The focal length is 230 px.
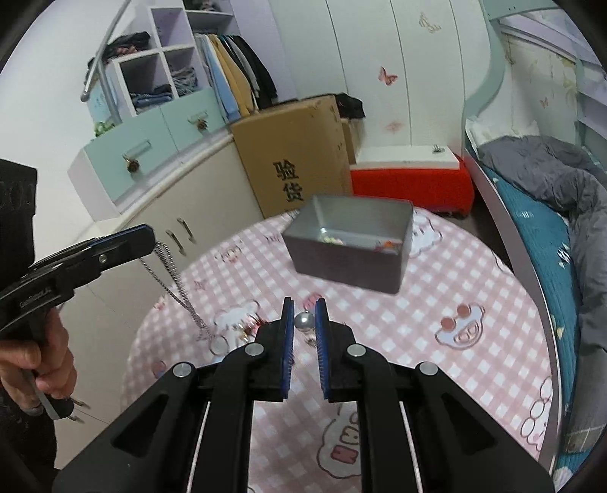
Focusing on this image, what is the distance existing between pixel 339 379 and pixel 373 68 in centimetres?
161.0

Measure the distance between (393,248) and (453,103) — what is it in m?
1.463

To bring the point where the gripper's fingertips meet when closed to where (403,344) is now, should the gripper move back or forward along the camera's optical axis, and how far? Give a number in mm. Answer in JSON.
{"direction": "forward", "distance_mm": 77}

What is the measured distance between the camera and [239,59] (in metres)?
0.984

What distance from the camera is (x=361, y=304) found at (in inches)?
10.12

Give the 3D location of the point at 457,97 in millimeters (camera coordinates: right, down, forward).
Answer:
(986, -955, 1018)

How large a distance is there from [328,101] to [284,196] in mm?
511

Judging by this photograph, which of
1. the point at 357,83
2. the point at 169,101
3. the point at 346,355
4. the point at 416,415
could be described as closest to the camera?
the point at 416,415

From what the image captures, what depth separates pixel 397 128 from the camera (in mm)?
1338

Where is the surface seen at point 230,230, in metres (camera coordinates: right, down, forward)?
(-0.336, -0.079, 1.060)

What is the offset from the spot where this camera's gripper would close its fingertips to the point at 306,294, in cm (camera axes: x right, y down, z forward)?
(0.3, 2.2, 16.0)

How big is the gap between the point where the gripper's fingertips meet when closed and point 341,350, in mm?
49

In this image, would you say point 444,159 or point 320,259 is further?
point 444,159

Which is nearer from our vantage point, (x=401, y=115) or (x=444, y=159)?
(x=444, y=159)

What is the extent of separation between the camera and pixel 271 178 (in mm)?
1086

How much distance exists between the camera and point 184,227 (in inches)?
31.78

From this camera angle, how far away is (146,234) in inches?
5.03

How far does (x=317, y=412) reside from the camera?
0.580 feet

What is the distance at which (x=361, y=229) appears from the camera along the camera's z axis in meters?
0.333

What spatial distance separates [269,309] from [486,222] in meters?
1.560

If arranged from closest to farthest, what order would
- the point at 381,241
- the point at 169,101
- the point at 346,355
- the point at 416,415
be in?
the point at 416,415
the point at 346,355
the point at 381,241
the point at 169,101

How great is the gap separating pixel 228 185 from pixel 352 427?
104.6 centimetres

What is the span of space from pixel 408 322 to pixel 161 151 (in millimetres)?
980

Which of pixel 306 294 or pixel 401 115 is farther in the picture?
pixel 401 115

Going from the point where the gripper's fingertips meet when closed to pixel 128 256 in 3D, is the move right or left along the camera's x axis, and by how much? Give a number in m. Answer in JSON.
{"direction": "left", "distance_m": 0.112}

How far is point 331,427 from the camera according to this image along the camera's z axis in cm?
16.3

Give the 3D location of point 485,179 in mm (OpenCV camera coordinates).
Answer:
(955, -353, 914)
